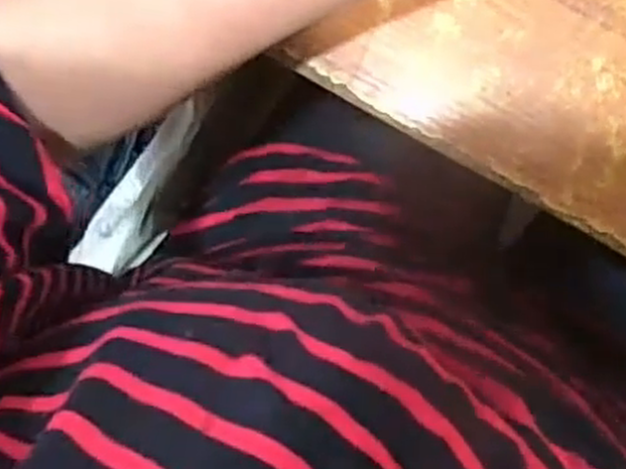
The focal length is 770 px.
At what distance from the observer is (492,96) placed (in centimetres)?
35.1

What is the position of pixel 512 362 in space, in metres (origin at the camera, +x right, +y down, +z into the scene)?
(0.083, 0.052, 0.321)

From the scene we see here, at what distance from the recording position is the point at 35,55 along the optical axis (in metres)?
0.26

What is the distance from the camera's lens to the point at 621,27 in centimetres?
33.8

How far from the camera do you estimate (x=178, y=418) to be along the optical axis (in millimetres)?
205

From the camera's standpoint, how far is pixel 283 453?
204 millimetres

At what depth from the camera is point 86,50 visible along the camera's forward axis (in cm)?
26.8

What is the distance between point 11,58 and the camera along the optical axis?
257mm

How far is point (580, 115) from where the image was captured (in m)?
0.34

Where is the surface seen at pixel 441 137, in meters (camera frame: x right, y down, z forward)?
(0.061, -0.046, 0.356)

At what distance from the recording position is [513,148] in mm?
352
